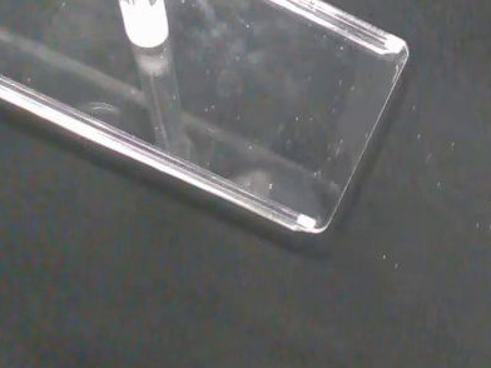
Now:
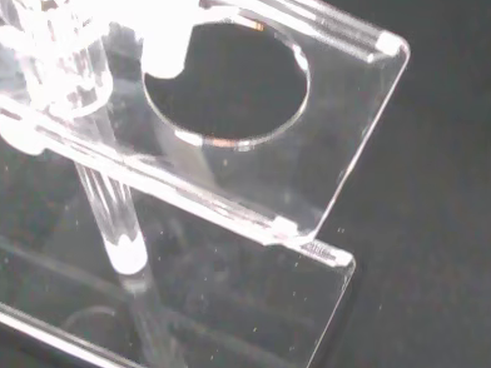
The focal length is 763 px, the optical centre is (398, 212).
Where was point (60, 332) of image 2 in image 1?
[72, 111]
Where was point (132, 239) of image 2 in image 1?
[151, 2]
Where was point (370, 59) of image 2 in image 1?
out of view
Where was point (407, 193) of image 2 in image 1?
out of view
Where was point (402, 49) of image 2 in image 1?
out of view
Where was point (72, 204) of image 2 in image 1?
out of view
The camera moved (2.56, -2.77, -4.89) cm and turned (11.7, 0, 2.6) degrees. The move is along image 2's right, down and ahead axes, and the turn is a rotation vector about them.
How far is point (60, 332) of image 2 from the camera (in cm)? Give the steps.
Same point in image 1: (72, 111)
Lens distortion: small
Corrected for the turn = (72, 111) rotated by (-11.7, 0, -2.6) degrees = (73, 282)
Disparity in y = 282 − 332 = -50 px
Pixels from centre = 282 − 212 = 70 px
Depth = (focal length × move down − pixels from centre × move ahead) / disparity = (763 × (-2.77) − 70 × (-4.89)) / (-50) = (-2113.51 − (-342.3)) / (-50) = -1771.21 / (-50) = 35.4 cm
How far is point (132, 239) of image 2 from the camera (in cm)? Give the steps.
Same point in image 1: (151, 2)
Lens distortion: small
Corrected for the turn = (151, 2) rotated by (-11.7, 0, -2.6) degrees = (154, 174)
Disparity in y = 174 − 239 = -65 px
Pixels from centre = 174 − 212 = -38 px
Depth = (focal length × move down − pixels from centre × move ahead) / disparity = (763 × (-2.77) − (-38) × (-4.89)) / (-65) = (-2113.51 − 185.82) / (-65) = -2299.33 / (-65) = 35.4 cm
